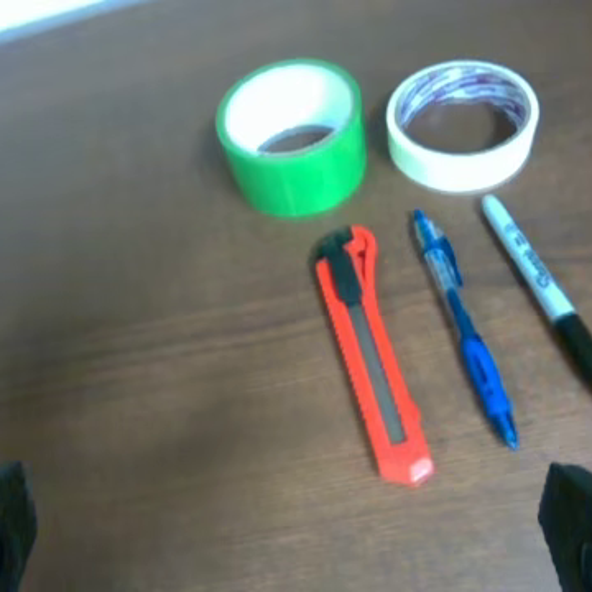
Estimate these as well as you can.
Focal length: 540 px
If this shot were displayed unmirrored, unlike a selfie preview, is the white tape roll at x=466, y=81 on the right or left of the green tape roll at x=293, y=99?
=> right
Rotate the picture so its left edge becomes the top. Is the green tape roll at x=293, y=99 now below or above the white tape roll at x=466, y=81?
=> above
